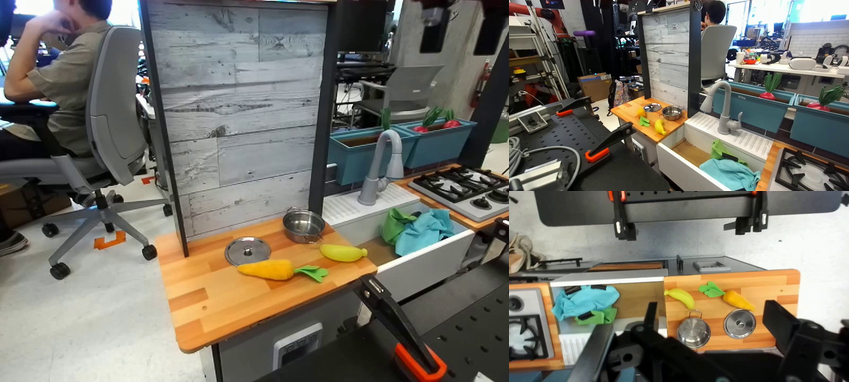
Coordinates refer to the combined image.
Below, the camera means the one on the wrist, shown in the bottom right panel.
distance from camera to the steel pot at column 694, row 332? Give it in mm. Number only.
594
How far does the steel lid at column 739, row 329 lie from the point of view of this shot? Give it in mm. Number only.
598
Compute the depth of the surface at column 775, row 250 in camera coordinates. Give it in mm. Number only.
1135
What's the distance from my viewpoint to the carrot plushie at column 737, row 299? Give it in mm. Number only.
549
